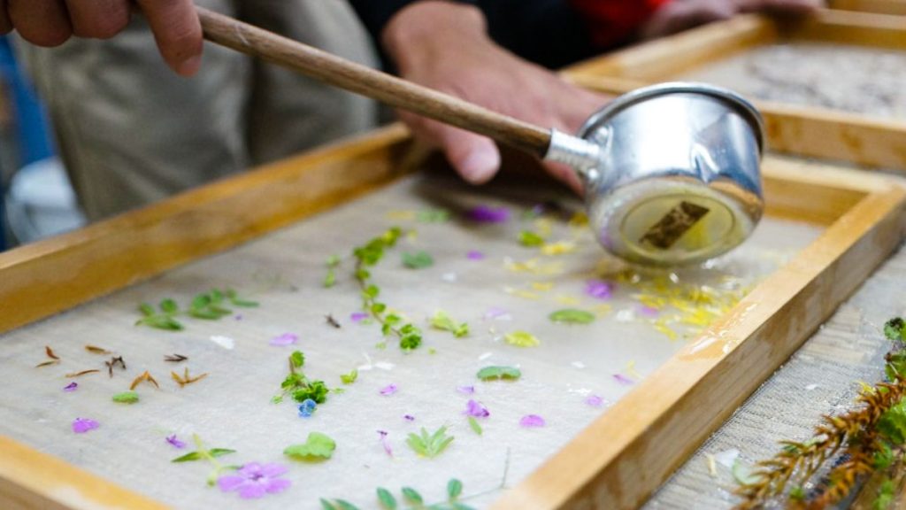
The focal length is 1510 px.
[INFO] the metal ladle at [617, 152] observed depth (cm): 96.6
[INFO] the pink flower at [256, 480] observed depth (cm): 78.5
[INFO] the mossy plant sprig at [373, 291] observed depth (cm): 99.2
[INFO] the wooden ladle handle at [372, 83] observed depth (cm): 97.1
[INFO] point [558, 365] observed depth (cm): 90.2
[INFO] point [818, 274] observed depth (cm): 91.3
